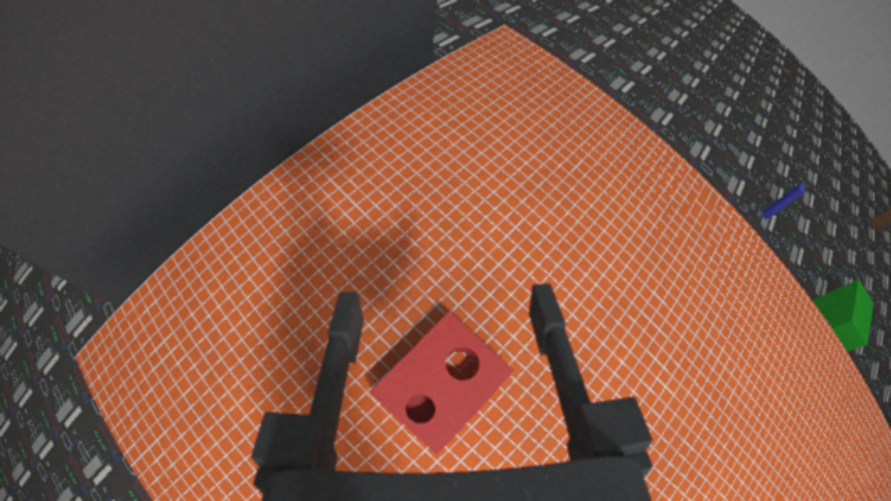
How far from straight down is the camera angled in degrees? 23
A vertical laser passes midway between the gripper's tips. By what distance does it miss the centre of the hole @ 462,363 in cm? 3.4
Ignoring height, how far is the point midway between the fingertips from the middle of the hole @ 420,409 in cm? 4.6
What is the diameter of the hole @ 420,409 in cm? 2.8
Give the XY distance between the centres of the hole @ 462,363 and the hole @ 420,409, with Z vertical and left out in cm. 5.8
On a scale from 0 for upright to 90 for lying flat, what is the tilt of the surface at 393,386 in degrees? 90
